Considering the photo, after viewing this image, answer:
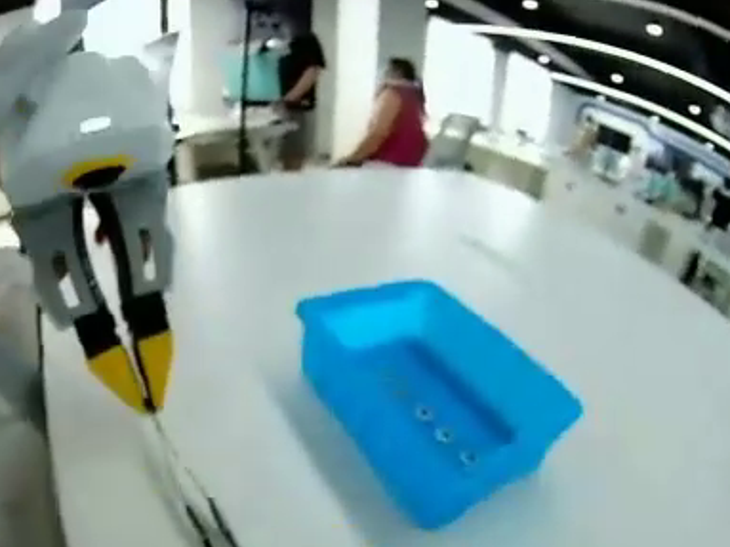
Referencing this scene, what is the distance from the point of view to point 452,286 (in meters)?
0.463

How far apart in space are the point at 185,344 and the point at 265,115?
2245 millimetres

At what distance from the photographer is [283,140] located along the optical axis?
237.4 centimetres

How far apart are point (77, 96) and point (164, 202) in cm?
8.3

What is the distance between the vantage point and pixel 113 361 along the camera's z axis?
0.583ft

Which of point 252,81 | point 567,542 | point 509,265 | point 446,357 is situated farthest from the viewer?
point 252,81

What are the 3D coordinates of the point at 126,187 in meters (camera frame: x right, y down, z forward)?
(-0.115, -0.050, 0.176)

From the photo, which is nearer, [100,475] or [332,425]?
[100,475]

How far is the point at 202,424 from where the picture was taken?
22.6 cm

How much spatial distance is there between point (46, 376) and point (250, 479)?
19.5 centimetres

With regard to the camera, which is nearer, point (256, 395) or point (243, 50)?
point (256, 395)

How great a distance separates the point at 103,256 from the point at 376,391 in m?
0.423

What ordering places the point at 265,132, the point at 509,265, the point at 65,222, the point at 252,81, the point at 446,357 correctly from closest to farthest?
the point at 65,222, the point at 446,357, the point at 509,265, the point at 252,81, the point at 265,132

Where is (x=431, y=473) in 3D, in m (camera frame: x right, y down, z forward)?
(0.035, 0.091, 0.173)

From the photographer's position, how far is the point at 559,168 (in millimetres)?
2563

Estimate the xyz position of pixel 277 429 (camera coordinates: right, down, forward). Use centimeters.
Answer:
(-5.3, 9.7, 23.4)

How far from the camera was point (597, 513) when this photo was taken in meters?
0.206

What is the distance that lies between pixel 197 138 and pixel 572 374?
6.668 ft

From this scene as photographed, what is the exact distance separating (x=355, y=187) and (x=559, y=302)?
0.488 m

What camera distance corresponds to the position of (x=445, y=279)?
0.480m

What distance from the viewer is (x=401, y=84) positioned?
5.900 feet

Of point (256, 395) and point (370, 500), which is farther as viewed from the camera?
point (256, 395)

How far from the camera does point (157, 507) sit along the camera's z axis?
16.5 centimetres
